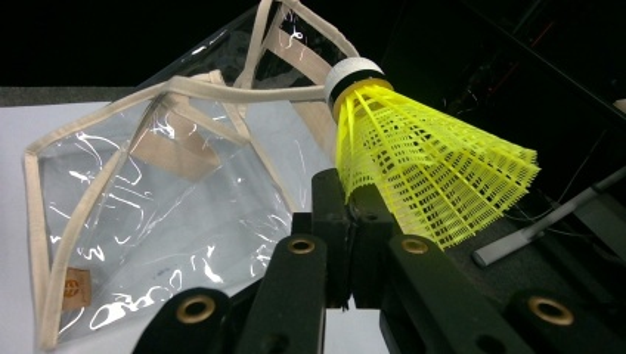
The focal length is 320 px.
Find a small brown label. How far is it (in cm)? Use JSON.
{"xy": [77, 291], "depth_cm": 24.9}
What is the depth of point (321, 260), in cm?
6.6
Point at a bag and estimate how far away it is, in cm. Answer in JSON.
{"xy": [207, 161], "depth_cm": 30.2}
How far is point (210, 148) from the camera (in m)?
0.302
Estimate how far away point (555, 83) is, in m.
0.802
